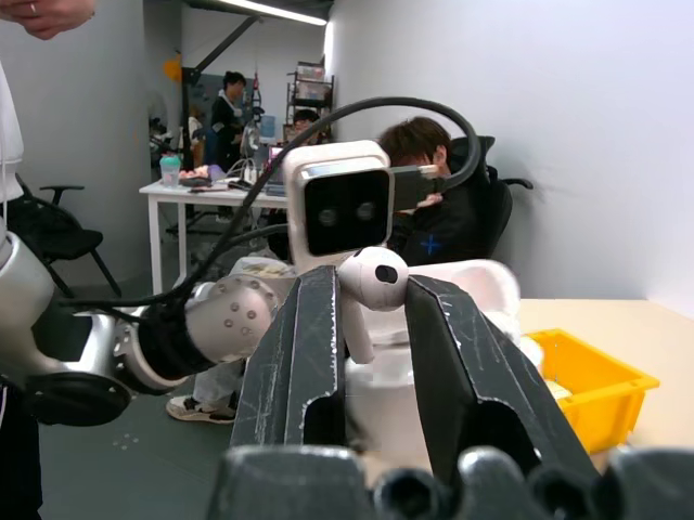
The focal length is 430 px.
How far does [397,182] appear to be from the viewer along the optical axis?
0.208m

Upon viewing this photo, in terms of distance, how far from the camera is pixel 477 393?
60 mm

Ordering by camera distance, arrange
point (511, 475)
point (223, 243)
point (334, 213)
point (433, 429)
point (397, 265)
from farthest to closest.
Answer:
point (223, 243), point (334, 213), point (397, 265), point (433, 429), point (511, 475)

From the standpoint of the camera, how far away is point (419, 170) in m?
0.212

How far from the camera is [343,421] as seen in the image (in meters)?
0.061

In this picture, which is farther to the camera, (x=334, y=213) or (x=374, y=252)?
(x=334, y=213)

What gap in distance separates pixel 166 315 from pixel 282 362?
0.259 m

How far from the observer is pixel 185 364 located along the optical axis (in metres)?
0.302

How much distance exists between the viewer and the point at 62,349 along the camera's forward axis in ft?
0.929

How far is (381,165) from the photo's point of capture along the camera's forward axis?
188 mm

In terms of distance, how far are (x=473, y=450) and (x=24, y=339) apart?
0.991ft

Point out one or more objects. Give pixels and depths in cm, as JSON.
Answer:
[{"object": "earbud", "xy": [368, 284], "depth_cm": 9.9}]

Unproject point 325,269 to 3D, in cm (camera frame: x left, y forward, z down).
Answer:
(0.3, 9.2, 0.2)

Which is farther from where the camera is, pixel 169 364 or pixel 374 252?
pixel 169 364

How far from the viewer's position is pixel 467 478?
4.8 centimetres

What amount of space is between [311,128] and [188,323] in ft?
0.512

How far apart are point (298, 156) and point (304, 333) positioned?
0.137 meters

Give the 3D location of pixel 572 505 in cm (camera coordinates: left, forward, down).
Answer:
(-2.7, 4.9, 2.9)
